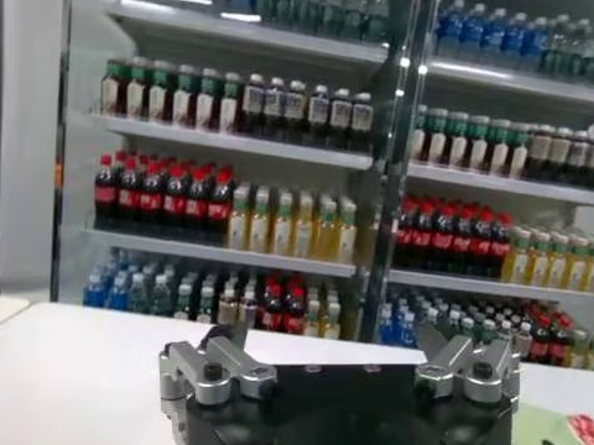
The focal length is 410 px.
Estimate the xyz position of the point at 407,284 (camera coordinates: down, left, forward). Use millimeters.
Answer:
(249, -443, 1612)

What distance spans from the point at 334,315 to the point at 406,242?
1.139ft

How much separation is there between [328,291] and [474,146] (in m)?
0.719

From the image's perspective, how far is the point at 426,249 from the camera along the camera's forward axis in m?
1.389

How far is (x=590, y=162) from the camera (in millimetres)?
1383

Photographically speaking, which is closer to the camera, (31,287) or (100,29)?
(100,29)

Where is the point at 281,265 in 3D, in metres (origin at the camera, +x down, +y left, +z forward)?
(0.140, 0.049, 1.338)

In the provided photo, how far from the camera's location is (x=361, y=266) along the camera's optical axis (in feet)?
4.304

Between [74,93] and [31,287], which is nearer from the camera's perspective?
[74,93]

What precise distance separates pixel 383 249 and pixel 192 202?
623 millimetres

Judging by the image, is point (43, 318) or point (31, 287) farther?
point (31, 287)

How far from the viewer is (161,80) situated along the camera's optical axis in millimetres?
1299

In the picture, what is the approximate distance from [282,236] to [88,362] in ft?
2.930

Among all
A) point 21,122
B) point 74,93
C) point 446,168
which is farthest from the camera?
point 21,122

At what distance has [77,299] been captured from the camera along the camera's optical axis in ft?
4.443

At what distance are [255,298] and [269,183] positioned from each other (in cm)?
47.5

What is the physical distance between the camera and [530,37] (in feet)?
4.399

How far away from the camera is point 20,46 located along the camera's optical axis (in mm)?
1814

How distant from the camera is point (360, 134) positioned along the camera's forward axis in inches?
53.35

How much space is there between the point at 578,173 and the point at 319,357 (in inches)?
51.81

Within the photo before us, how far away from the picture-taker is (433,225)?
4.533ft

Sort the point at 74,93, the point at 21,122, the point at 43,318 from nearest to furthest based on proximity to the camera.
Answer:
the point at 43,318, the point at 74,93, the point at 21,122

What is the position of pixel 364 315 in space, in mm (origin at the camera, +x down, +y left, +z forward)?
(299, -217, 1299)
